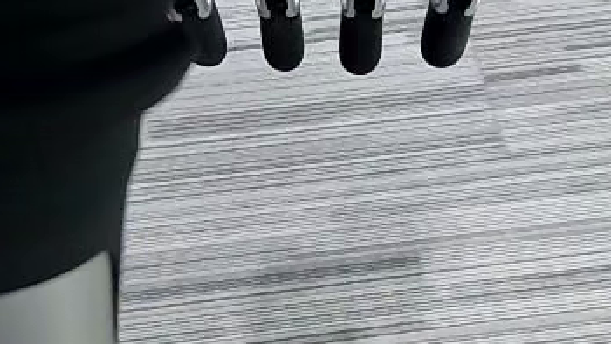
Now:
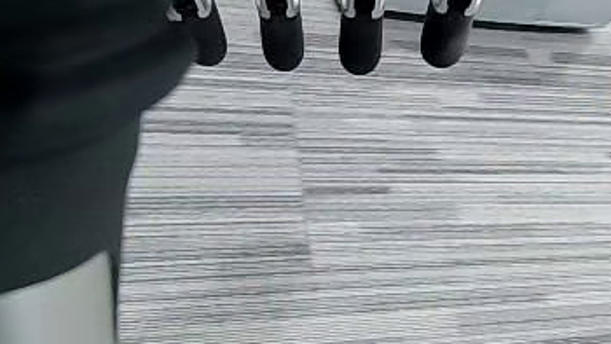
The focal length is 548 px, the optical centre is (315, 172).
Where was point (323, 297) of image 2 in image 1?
[526, 182]
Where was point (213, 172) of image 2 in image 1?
[389, 71]
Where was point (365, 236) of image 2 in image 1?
[562, 117]
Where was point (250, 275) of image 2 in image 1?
[444, 166]
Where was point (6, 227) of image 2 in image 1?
on the gripper
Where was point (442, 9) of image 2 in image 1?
on the gripper
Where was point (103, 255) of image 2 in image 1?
on the gripper
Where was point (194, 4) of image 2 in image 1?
on the gripper
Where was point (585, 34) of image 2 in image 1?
out of view
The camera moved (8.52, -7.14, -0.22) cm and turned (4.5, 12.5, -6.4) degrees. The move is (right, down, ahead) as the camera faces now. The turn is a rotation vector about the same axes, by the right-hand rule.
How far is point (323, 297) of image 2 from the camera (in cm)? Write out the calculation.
Same point in image 1: (526, 182)
Lens distortion: small
Corrected for the turn = (526, 182) rotated by (-4.5, -12.5, 6.4) degrees = (394, 239)
Shift in x = 394 - 323 = 71 px
Pixels from centre = 394 - 315 = 79 px
Depth = (focal length × move right - pixels from centre × move ahead) / shift = (548 × 8.52 - 79 × (-0.22)) / 71 = (4668.96 - (-17.38)) / 71 = 4686.34 / 71 = 66.0 cm
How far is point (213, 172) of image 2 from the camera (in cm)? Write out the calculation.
Same point in image 1: (389, 71)
Lens distortion: small
Corrected for the turn = (389, 71) rotated by (-4.5, -12.5, 6.4) degrees = (277, 118)
Shift in x = 277 - 213 = 64 px
Pixels from centre = 277 - 315 = -38 px
Depth = (focal length × move right - pixels from centre × move ahead) / shift = (548 × 8.52 - (-38) × (-0.22)) / 64 = (4668.96 - 8.36) / 64 = 4660.6 / 64 = 72.8 cm
